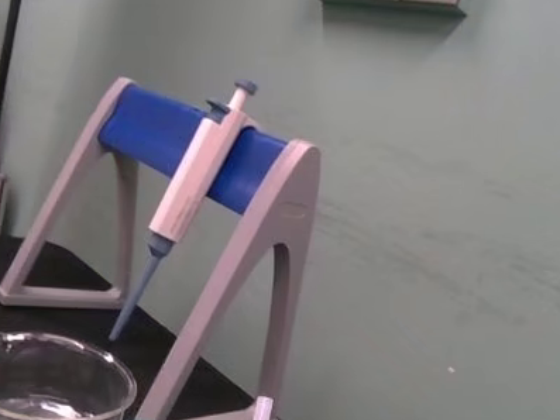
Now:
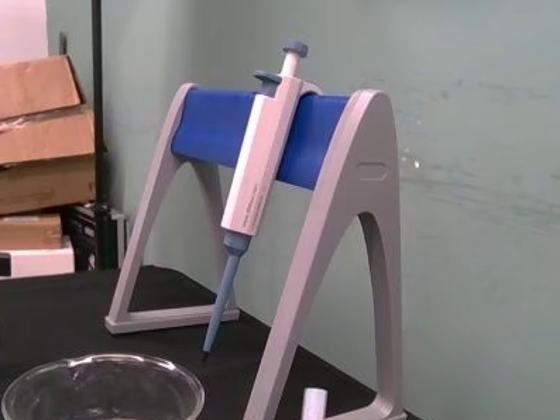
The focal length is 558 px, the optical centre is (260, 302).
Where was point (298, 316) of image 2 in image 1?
[209, 323]
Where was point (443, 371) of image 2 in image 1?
[303, 384]
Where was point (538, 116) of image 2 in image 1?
[420, 181]
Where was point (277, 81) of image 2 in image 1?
[225, 110]
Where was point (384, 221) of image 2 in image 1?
[294, 254]
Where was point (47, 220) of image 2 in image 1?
out of view
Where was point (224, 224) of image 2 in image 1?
[153, 227]
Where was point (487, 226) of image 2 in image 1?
[363, 264]
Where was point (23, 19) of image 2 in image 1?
out of view
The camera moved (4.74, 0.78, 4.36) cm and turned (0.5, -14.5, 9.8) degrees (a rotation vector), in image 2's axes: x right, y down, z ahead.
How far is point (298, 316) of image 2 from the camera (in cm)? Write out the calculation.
In image 1: (209, 323)
Lens distortion: small
Corrected for the turn = (209, 323) rotated by (-0.5, 14.5, -9.8) degrees = (355, 324)
Shift in x = 355 − 298 = 57 px
Pixels from centre = 355 − 260 = 95 px
Depth = (focal length × move right − pixels from centre × move ahead) / shift = (558 × 4.74 − 95 × 4.36) / 57 = (2644.92 − 414.2) / 57 = 2230.72 / 57 = 39.1 cm
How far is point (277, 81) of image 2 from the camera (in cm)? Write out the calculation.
In image 1: (225, 110)
Lens distortion: small
Corrected for the turn = (225, 110) rotated by (-0.5, 14.5, -9.8) degrees = (334, 110)
Shift in x = 334 − 277 = 57 px
Pixels from centre = 334 − 260 = 74 px
Depth = (focal length × move right − pixels from centre × move ahead) / shift = (558 × 4.74 − 74 × 4.36) / 57 = (2644.92 − 322.64) / 57 = 2322.28 / 57 = 40.7 cm
